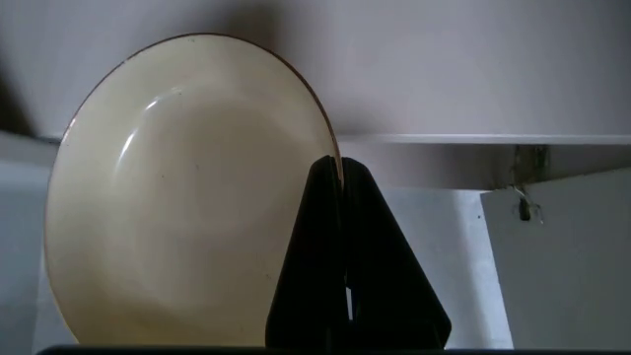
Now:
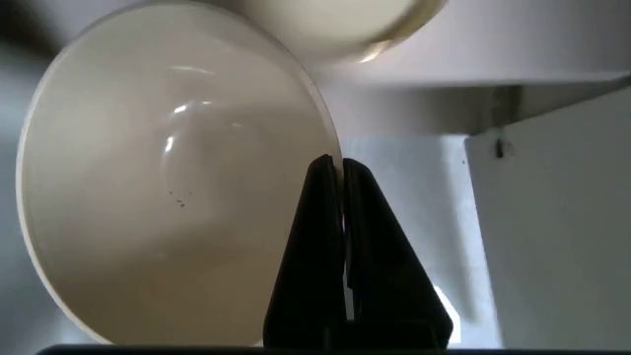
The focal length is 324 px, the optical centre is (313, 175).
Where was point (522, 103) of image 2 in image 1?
[547, 165]
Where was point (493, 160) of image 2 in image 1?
[517, 221]
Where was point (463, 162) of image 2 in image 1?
[480, 217]
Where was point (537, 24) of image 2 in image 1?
[574, 79]
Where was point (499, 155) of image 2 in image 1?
[524, 217]
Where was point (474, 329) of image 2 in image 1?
out of view
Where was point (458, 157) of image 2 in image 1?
[474, 212]
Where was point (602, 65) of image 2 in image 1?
out of view
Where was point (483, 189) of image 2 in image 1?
[505, 253]
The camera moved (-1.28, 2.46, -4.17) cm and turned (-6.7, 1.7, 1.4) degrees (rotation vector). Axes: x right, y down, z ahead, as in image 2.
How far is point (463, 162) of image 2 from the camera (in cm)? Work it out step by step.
Match in image 1: (480, 217)
Lens distortion: small
Corrected for the turn = (480, 217) rotated by (6.7, -1.7, -1.4) degrees = (467, 175)
Shift in y = 175 - 162 = 13 px
Pixels from centre = 175 - 175 = 0 px
Depth = (focal length * move down - pixels from centre * move ahead) / shift = (324 * 2.46 - 0 * (-4.17)) / 13 = (797.04 - 0) / 13 = 797.04 / 13 = 61.3 cm
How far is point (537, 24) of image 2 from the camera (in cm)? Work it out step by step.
Match in image 1: (574, 79)
Lens distortion: small
Corrected for the turn = (574, 79) rotated by (6.7, -1.7, -1.4) degrees = (566, 32)
Shift in x = 566 - 537 = 29 px
Pixels from centre = 566 - 313 = 253 px
Depth = (focal length * move right - pixels from centre * move ahead) / shift = (324 * (-1.28) - 253 * (-4.17)) / 29 = (-414.72 - (-1055.01)) / 29 = 640.29 / 29 = 22.1 cm
